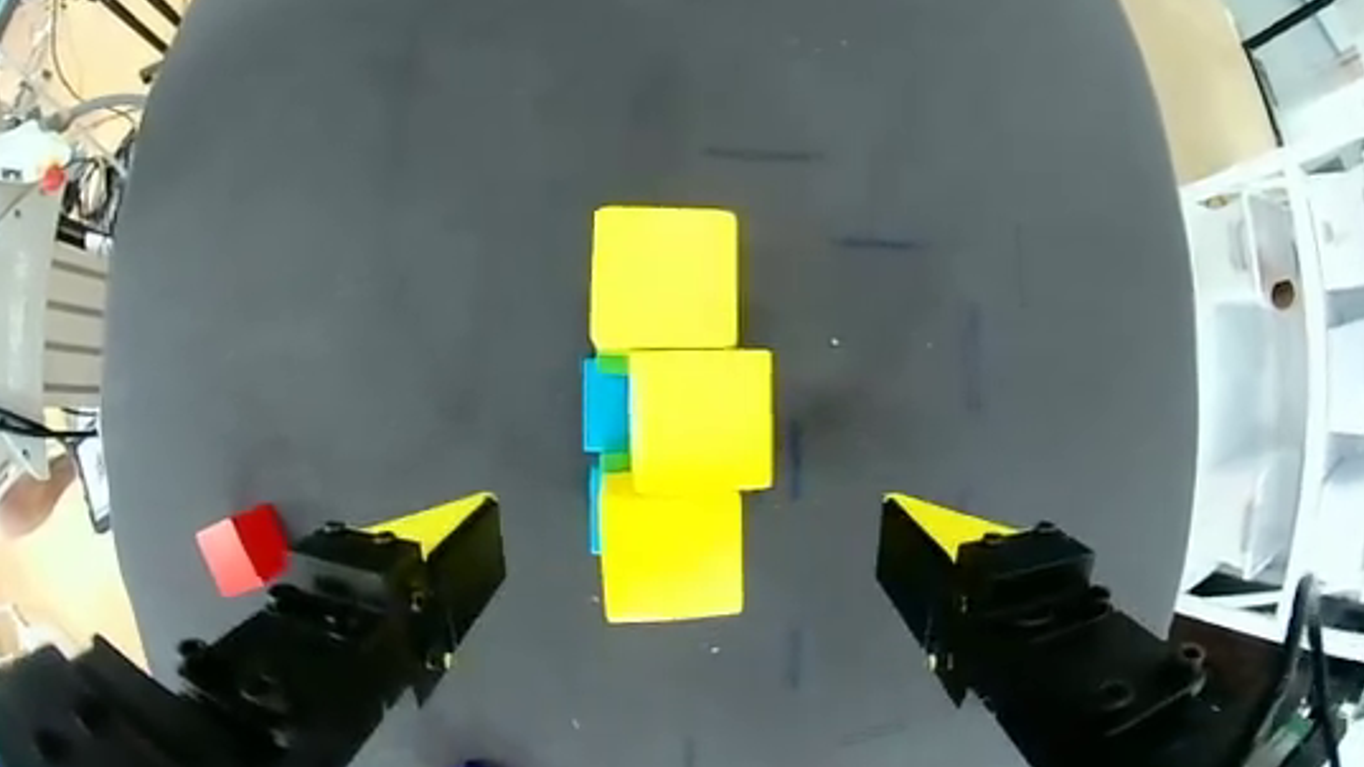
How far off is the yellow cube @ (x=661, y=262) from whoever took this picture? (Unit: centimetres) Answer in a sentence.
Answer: The camera sees the yellow cube @ (x=661, y=262) at a depth of 11.3 centimetres.
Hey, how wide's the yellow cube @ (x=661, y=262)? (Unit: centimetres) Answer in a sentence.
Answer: In reality, the yellow cube @ (x=661, y=262) is 3.1 centimetres wide.
